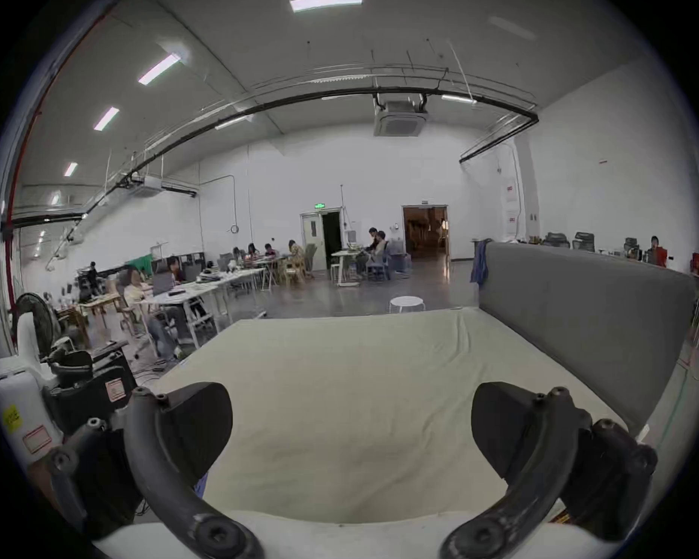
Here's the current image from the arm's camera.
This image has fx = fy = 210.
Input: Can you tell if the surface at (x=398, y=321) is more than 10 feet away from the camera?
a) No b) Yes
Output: a
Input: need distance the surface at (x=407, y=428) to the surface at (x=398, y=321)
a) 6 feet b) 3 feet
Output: b
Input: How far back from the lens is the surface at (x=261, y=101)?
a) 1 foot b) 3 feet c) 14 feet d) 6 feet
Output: c
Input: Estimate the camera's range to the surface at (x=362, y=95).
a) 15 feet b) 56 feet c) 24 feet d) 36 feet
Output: a
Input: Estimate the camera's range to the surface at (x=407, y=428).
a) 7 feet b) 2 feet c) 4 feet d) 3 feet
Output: b
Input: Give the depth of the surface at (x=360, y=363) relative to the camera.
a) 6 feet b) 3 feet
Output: b
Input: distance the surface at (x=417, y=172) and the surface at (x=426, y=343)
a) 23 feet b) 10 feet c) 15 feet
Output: a
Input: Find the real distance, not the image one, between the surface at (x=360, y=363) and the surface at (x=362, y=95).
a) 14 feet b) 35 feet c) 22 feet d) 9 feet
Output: c
